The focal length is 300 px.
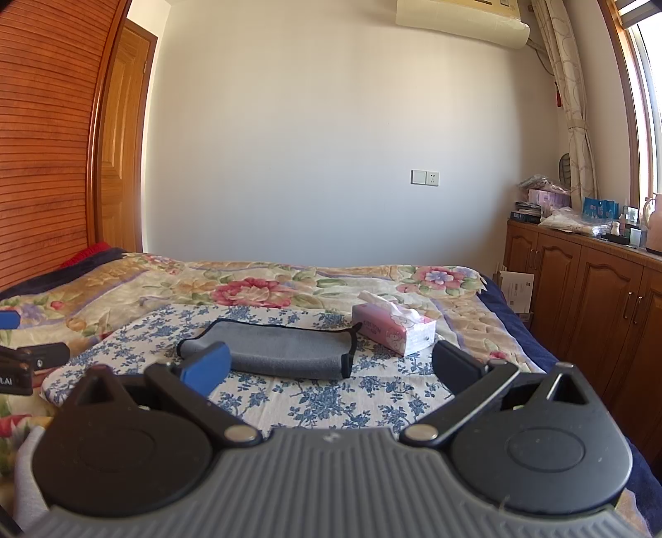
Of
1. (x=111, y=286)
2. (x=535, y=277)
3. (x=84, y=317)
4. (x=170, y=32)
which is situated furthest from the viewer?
(x=170, y=32)

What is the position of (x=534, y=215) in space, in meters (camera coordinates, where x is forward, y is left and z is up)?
(1.411, -1.116, 0.309)

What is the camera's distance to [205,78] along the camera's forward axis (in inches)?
63.34

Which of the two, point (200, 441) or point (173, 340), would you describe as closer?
point (200, 441)

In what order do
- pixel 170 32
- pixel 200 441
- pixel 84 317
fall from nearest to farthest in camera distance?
pixel 200 441, pixel 84 317, pixel 170 32

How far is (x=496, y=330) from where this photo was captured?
2.144 feet

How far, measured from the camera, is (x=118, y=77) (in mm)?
1302

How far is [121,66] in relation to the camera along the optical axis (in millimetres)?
1291

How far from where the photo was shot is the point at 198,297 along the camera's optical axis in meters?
0.82

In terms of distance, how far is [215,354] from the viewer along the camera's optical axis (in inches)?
4.44

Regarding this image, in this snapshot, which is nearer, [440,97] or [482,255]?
[440,97]

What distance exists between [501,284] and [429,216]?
22.84 inches

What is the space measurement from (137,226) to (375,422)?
81.86 inches

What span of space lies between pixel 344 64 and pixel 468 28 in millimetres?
829

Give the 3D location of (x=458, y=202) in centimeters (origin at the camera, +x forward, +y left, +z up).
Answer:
(169.5, -75.4, 41.1)

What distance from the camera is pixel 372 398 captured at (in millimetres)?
399

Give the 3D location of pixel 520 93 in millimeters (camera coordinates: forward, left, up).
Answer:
(1466, -1223, 1158)

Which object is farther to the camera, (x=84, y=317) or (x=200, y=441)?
(x=84, y=317)

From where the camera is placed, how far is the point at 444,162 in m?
1.65

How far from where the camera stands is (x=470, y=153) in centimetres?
161.7

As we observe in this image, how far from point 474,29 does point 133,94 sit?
2240 millimetres

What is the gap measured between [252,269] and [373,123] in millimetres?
1147

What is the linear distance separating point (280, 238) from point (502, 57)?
1.92m
